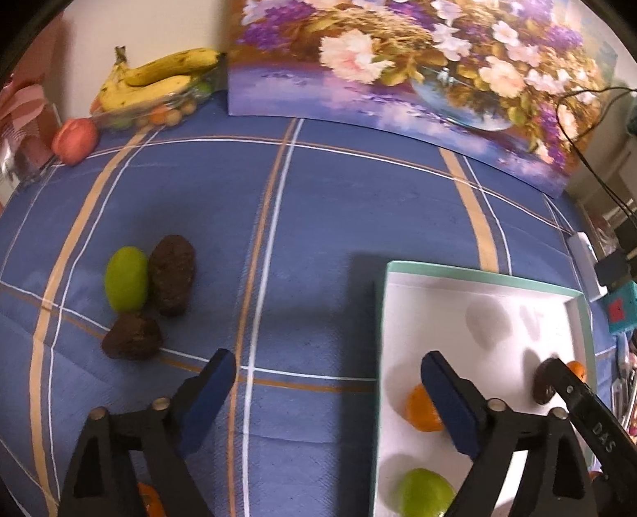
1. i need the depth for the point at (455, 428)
0.059 metres.
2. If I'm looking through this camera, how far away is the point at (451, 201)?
0.245 metres.
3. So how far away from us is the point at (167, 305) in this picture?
0.147 metres.
